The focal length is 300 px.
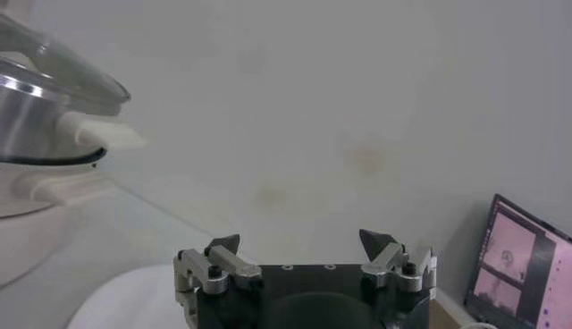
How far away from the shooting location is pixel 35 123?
0.23m

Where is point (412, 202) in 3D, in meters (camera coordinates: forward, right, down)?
(0.667, 0.282, 0.074)

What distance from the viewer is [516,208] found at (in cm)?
64.2

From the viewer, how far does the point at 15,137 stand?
220mm

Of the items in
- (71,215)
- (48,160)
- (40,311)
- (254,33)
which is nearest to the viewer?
(48,160)

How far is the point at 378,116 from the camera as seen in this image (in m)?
0.64

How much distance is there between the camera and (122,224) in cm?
50.3

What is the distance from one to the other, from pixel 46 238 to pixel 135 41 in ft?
1.41

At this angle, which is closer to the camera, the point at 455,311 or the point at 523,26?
the point at 455,311

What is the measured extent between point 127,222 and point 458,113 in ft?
2.31

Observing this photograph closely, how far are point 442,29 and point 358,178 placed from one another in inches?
14.19

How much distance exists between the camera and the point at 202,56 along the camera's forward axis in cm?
62.1

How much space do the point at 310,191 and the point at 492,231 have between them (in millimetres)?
397

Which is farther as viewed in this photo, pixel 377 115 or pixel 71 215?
pixel 377 115

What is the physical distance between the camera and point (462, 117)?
25.30 inches

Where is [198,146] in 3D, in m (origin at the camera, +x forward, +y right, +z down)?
(0.628, -0.191, -0.051)

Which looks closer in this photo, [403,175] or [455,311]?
[455,311]

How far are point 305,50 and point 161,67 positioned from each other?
30.7cm

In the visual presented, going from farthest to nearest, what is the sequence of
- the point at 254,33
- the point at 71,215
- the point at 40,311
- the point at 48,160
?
1. the point at 254,33
2. the point at 71,215
3. the point at 40,311
4. the point at 48,160

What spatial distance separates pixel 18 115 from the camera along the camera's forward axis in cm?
21.5

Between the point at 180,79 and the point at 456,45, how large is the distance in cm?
59.0

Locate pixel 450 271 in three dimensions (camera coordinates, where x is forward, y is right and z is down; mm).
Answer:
(696, 385, 241)

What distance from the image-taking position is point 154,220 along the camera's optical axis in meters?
0.57
